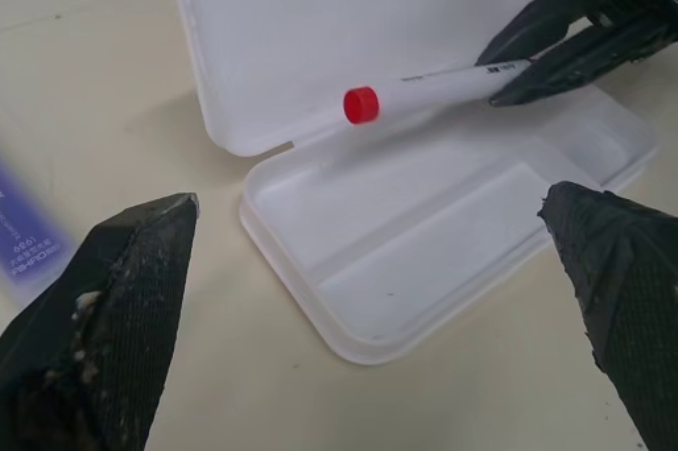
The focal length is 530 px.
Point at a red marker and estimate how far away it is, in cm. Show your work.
Pixel: (470, 83)
Endpoints: (434, 74), (441, 106)
Apparent size = √((441 − 434)² + (106 − 74)²) = 33 px
Physical size ≈ 1.3 cm
Depth = focal length × physical size ÷ apparent size = 530 × 1.3 ÷ 33 = 20.9 cm
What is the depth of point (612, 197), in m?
0.09
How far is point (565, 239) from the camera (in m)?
0.10
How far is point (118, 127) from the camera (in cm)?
24.1
